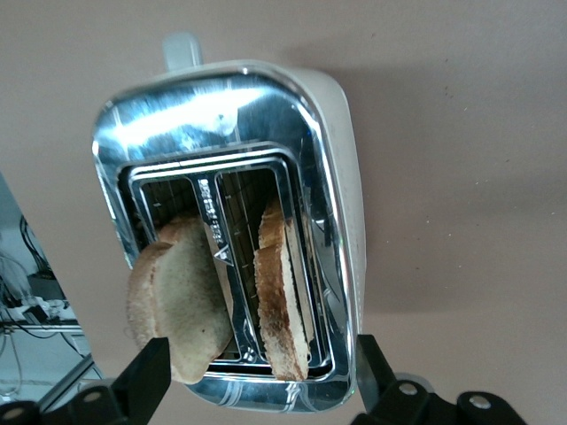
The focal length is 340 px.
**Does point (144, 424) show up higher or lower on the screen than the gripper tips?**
lower

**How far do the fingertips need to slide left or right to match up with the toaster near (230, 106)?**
left by 1.8 cm

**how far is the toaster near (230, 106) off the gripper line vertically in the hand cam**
up by 11.7 cm

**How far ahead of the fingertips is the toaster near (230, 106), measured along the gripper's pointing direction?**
around 2.2 cm

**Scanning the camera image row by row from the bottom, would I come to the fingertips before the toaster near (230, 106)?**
yes

